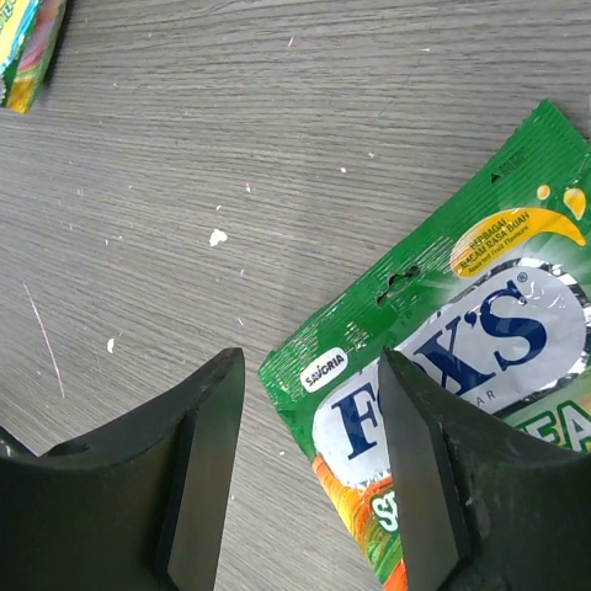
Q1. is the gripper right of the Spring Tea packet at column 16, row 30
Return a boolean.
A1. true

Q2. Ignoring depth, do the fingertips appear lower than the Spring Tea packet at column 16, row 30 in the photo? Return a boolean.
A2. true

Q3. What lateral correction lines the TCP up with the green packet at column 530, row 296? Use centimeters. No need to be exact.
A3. 6 to the right

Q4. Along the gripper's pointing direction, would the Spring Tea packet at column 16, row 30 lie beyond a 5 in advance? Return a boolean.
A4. true

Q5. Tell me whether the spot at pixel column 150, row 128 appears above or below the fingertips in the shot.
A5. above

